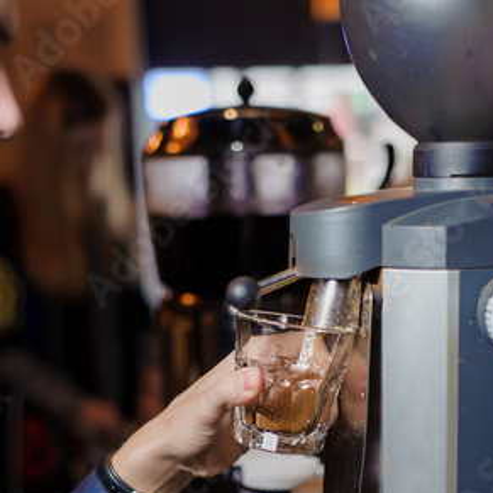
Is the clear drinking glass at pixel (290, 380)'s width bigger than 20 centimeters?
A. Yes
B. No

B

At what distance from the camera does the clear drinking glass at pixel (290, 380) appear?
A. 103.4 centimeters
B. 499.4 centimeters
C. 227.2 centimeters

A

